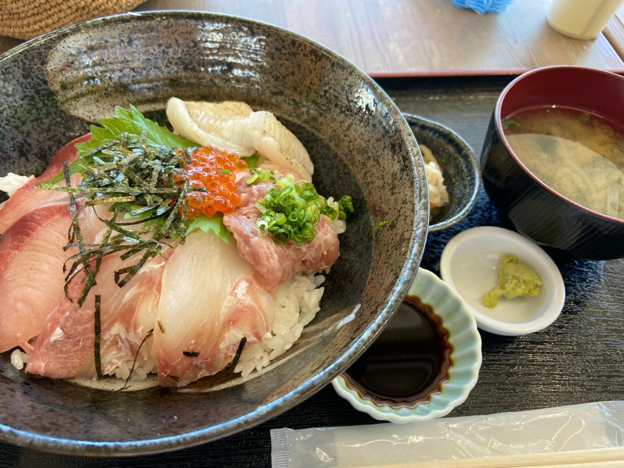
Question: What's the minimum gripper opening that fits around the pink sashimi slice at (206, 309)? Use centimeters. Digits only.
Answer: 4.9

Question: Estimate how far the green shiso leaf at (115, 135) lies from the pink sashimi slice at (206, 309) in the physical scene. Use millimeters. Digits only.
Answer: 110

